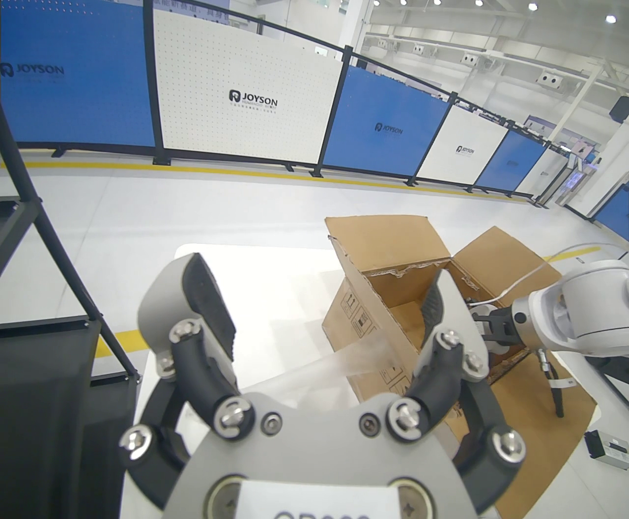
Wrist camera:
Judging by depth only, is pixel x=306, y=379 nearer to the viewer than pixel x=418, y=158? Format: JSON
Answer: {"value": true}
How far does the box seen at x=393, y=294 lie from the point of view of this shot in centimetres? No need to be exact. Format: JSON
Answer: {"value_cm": 53}
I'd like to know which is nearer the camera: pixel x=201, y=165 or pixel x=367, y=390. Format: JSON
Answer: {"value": "pixel x=367, y=390"}
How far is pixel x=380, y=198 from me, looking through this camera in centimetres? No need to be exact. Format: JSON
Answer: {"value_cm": 262}
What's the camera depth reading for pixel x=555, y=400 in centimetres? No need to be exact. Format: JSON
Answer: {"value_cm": 29}
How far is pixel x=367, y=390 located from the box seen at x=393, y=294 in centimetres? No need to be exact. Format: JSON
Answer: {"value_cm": 22}
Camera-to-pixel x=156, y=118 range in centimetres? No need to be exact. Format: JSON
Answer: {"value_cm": 177}
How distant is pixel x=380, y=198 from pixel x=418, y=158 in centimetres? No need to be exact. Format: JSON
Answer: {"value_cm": 93}
